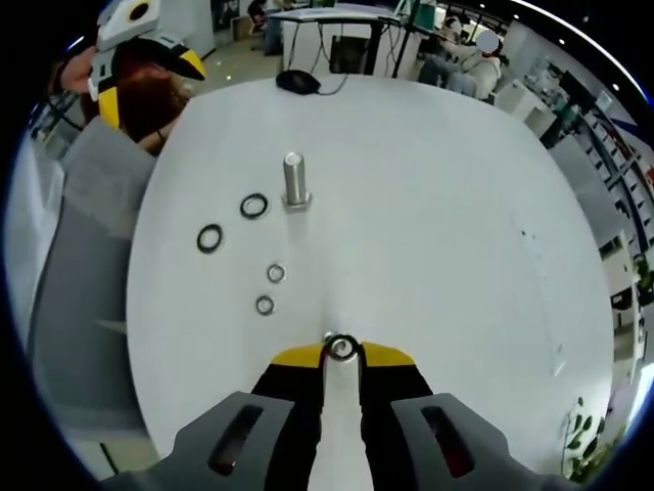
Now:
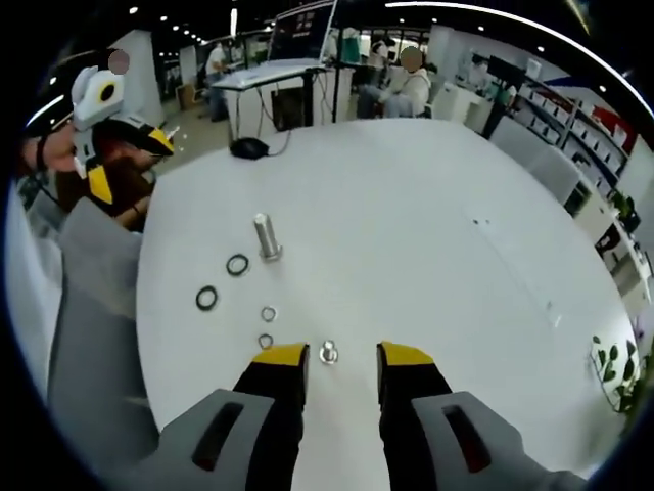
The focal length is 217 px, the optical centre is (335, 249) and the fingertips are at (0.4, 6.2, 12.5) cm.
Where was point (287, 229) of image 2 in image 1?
[320, 176]
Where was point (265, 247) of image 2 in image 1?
[290, 192]
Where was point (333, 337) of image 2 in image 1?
[345, 318]
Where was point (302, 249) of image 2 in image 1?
[331, 202]
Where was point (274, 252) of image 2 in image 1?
[300, 200]
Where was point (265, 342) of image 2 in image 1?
[264, 307]
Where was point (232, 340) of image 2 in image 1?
[228, 293]
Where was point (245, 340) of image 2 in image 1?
[242, 296]
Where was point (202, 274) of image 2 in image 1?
[212, 210]
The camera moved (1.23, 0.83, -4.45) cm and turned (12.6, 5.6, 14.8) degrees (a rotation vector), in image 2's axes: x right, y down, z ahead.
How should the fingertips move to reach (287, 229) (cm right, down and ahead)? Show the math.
Match in image 1: (320, 176)
Lens distortion: small
Without the rotation = (320, 176) rotated by (-12.6, -5.6, -14.8) degrees = (288, 234)
Shift in y = 234 - 229 = 5 px, too small to triangulate
Estimated depth ≈ 31.3 cm
Right of the camera = (x - centre x) * depth / focal length = (287 - 335) * 31.3 / 217 = -6.9 cm
Down from the camera = (y - centre y) * depth / focal length = (229 - 249) * 31.3 / 217 = -2.9 cm
Offset = (right, down, depth) - fingertips = (-6.9, -2.9, 31.3) - (0.4, 6.2, 12.5) = (-7.3, -9.1, 18.8) cm
Between the fingers? no
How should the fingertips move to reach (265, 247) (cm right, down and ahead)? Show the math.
Match in image 1: (290, 192)
Lens distortion: too large to triangulate
Estimated depth ≈ 26.0 cm
Right of the camera ≈ -8.7 cm
Down from the camera ≈ -0.3 cm
Offset = (right, down, depth) - fingertips = (-8.7, -0.3, 26.0) - (0.4, 6.2, 12.5) = (-9.1, -6.5, 13.5) cm
Between the fingers? no
